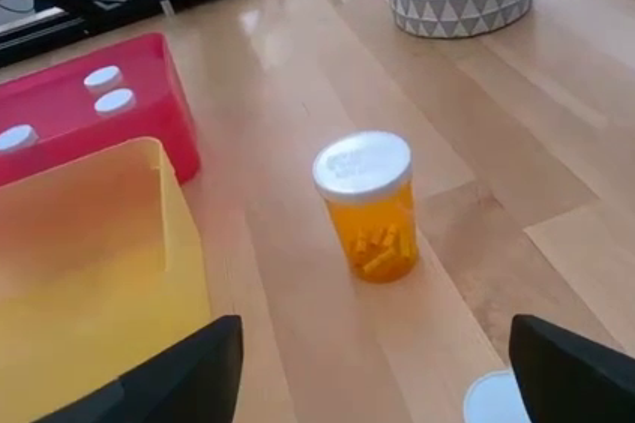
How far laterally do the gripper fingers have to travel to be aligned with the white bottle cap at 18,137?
I'd say 22 cm to the left.
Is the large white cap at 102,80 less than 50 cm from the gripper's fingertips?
Yes.
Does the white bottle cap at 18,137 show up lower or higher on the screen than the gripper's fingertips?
In the shot, the white bottle cap at 18,137 appears higher than the gripper's fingertips.
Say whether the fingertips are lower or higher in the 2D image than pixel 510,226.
In the 2D image, the fingertips appear lower than pixel 510,226.
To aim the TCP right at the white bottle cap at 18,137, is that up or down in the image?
Up, in the camera frame.
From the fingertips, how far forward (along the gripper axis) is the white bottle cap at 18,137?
Estimated 22 cm.
